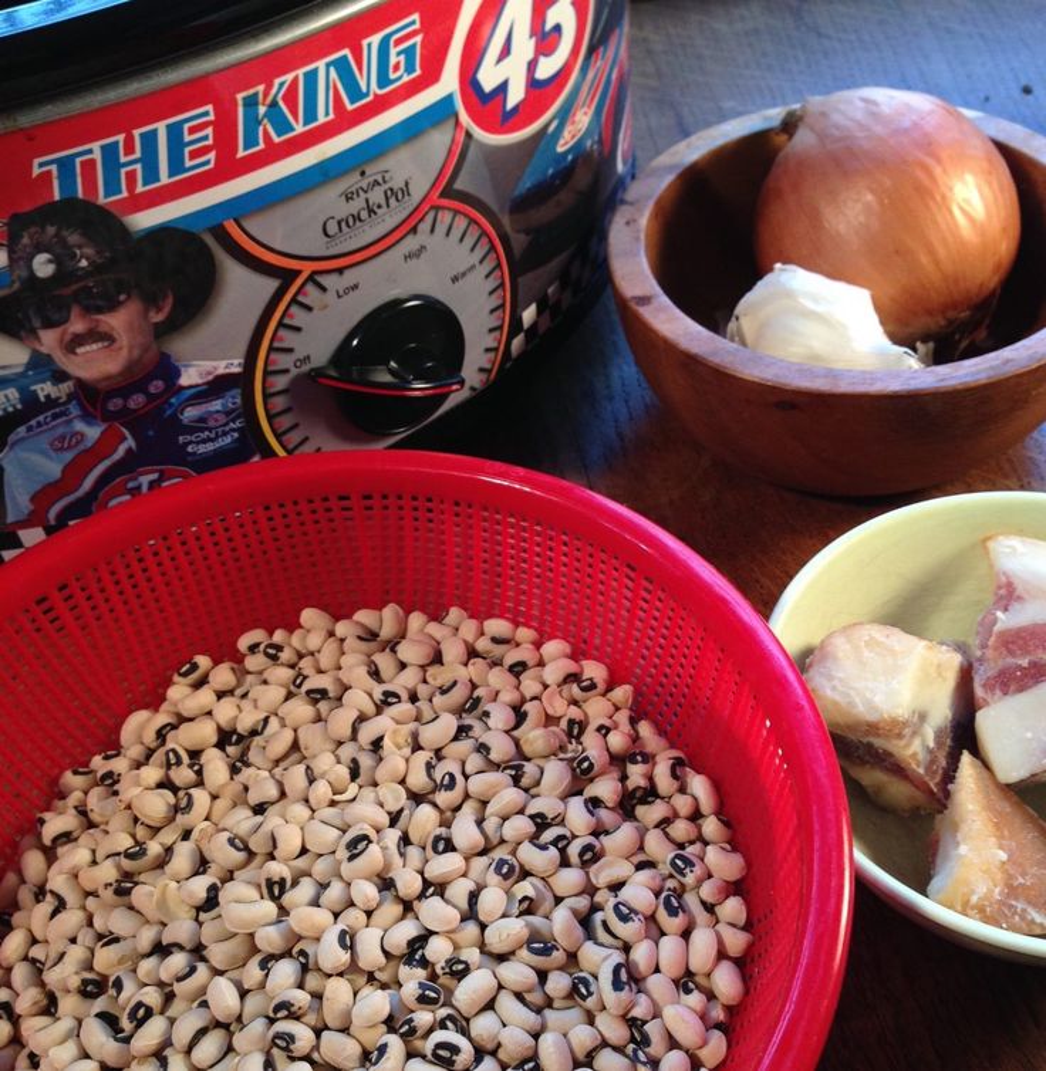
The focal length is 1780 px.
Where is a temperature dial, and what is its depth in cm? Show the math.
Location: (384, 337)
Opposite edges: (253, 428), (503, 252)
Apparent size = sqrt((503 - 253)^2 + (428 - 252)^2) = 306 px
Physical size: about 9.4 cm
Distance from the camera = focal length * physical size / apparent size = 1780 * 9.4 / 306 = 54.7 cm
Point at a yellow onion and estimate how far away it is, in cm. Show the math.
Location: (894, 208)
Opposite edges: (783, 131), (999, 284)
Apparent size = sqrt((999 - 783)^2 + (284 - 131)^2) = 265 px
Physical size: about 8.6 cm
Distance from the camera = focal length * physical size / apparent size = 1780 * 8.6 / 265 = 57.8 cm
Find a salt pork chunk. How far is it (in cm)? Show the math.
Location: (894, 710)
Opposite edges: (852, 625), (941, 808)
Apparent size = sqrt((941 - 852)^2 + (808 - 625)^2) = 203 px
Physical size: about 5.7 cm
Distance from the camera = focal length * physical size / apparent size = 1780 * 5.7 / 203 = 50.0 cm
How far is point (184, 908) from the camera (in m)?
0.510
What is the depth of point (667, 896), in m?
0.491
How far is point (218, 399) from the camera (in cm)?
53.1
